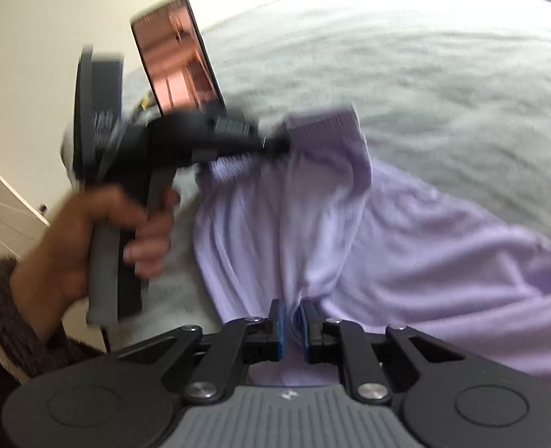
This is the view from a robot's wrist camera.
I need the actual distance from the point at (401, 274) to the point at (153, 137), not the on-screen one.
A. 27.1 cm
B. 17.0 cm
B
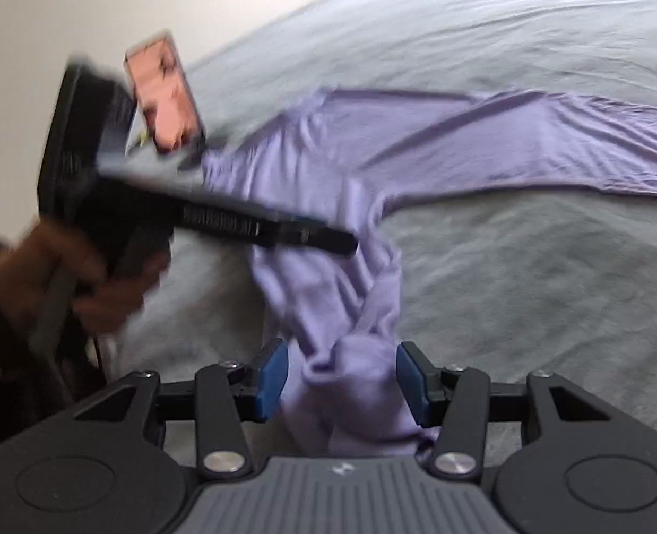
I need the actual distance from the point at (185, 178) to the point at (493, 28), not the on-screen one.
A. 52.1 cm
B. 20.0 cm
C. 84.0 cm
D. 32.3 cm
A
